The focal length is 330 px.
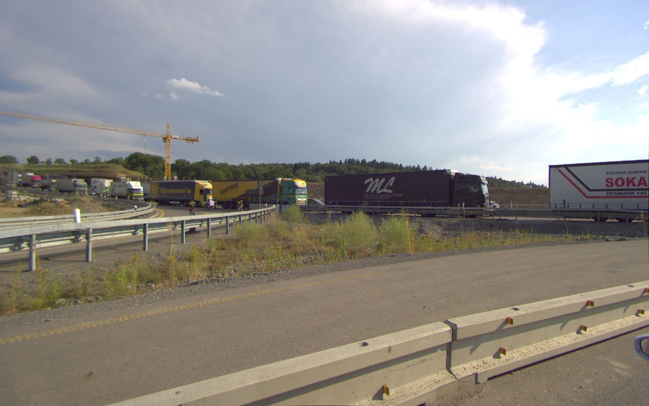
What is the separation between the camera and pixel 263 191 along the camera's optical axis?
141 ft

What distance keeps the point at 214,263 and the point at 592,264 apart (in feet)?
33.1

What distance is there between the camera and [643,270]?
727cm

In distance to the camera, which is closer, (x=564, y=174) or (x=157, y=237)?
(x=157, y=237)

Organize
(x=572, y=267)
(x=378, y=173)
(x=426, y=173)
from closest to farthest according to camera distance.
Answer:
(x=572, y=267), (x=426, y=173), (x=378, y=173)

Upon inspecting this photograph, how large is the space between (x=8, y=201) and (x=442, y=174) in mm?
64897

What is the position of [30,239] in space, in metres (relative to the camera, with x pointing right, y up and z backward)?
(-5.86, -0.64, -6.58)

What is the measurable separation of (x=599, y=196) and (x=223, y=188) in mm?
41742

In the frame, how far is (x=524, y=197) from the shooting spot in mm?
45776

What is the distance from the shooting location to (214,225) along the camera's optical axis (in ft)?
60.8

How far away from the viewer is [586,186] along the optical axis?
77.1 feet

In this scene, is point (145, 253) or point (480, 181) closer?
point (145, 253)

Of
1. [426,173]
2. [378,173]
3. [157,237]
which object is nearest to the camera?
[157,237]

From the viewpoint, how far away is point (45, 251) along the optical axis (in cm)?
932

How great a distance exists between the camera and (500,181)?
5092cm

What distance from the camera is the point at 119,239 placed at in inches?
496

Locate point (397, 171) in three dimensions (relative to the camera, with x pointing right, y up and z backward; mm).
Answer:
(6748, 3149, -31825)

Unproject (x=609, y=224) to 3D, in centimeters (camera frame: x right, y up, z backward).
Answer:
(1594, -104, -1879)

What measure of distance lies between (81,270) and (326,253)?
6155mm

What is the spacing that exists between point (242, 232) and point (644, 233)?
57.7 ft

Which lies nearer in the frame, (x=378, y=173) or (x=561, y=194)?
(x=561, y=194)

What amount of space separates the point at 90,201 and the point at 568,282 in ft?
182

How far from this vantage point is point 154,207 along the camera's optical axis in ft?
136
